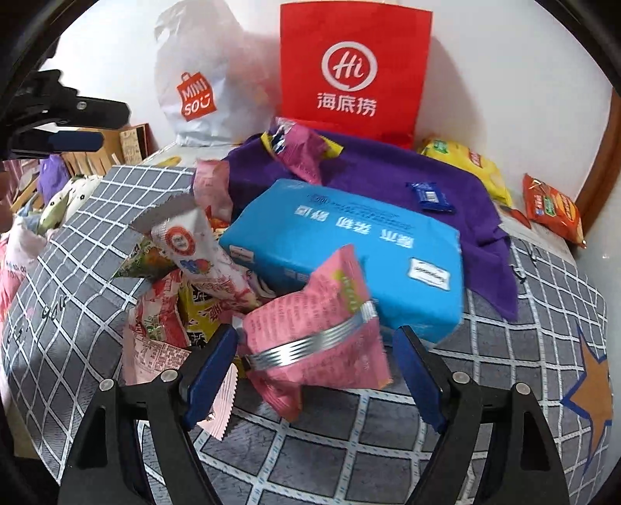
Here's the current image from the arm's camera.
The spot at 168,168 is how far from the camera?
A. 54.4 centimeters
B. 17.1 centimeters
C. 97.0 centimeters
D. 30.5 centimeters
D. 30.5 centimeters
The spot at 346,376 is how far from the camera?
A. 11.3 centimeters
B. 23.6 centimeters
A. 11.3 centimeters
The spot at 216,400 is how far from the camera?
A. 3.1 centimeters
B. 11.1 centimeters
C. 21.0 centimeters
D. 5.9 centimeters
B. 11.1 centimeters
